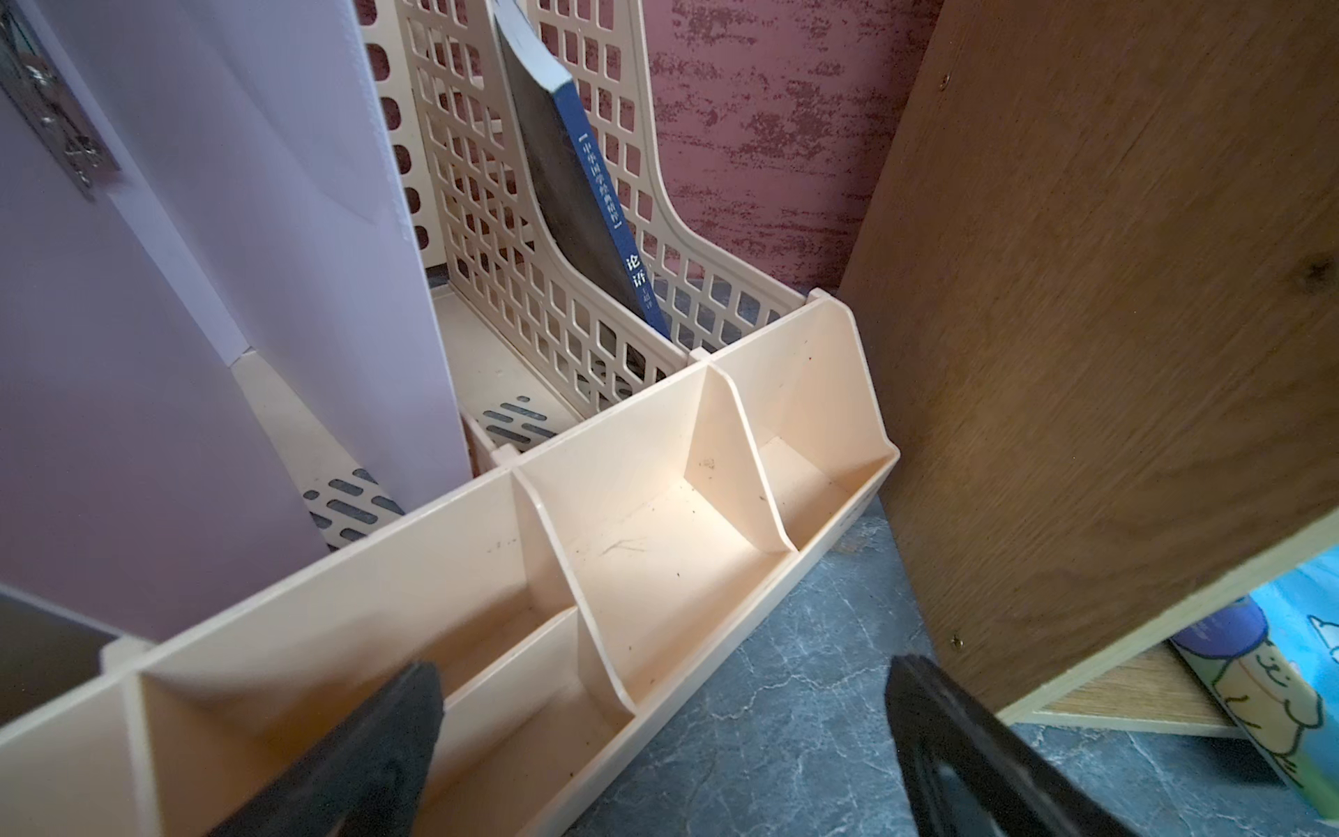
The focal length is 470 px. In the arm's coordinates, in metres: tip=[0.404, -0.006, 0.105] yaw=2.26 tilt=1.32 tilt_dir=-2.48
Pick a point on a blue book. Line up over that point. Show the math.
Blue book: pixel (569, 176)
Spot straight below the gripper: (635, 801)
Offset right in the picture ≈ -0.038 m
Offset up in the picture ≈ 0.133 m
Picture right, in the arm's axes = (cos(yaw), sin(yaw)) = (cos(2.26), sin(2.26)) = (-0.636, 0.772)
Picture up, in the arm's axes = (-sin(yaw), cos(yaw)) = (-0.772, -0.636)
Move = offset right * picture right + offset up * picture up = -0.038 * (-0.636, 0.772) + 0.133 * (-0.772, -0.636) = (-0.079, -0.114) m
Target = tip + move = (0.404, -0.006) + (-0.079, -0.114) = (0.325, -0.120) m
Length of the move = sqrt((-0.079)^2 + (-0.114)^2) = 0.139 m
Lined up to begin with (within 0.02 m)? 0.139 >= 0.02, so no
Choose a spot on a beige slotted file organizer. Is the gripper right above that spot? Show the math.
Beige slotted file organizer: pixel (662, 559)
Spot straight below the gripper: (635, 801)
Offset right in the picture ≈ 0.006 m
Offset up in the picture ≈ 0.065 m
Picture right, in the arm's axes = (cos(yaw), sin(yaw)) = (cos(2.26), sin(2.26)) = (-0.636, 0.772)
Picture up, in the arm's axes = (-sin(yaw), cos(yaw)) = (-0.772, -0.636)
Move = offset right * picture right + offset up * picture up = 0.006 * (-0.636, 0.772) + 0.065 * (-0.772, -0.636) = (-0.054, -0.037) m
Target = tip + move = (0.404, -0.006) + (-0.054, -0.037) = (0.350, -0.043) m
Length of the move = sqrt((-0.054)^2 + (-0.037)^2) = 0.065 m
Lined up (within 0.02 m)? 0.065 >= 0.02, so no
